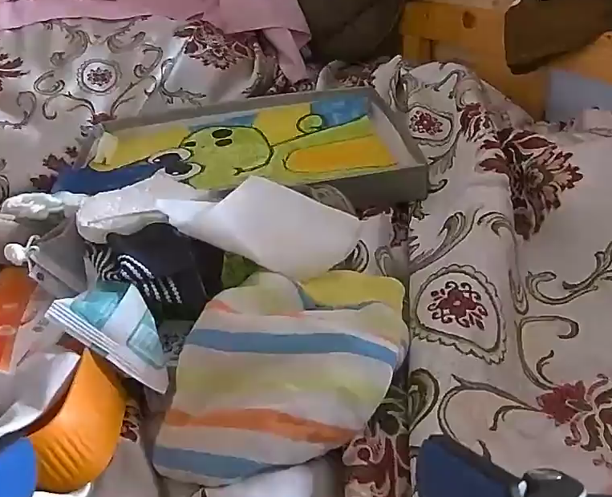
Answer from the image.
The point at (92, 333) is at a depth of 0.31 m.
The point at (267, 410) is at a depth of 0.27 m.
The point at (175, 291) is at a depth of 0.34 m.
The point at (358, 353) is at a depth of 0.29 m.
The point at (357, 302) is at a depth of 0.36 m.
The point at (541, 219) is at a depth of 0.44 m.
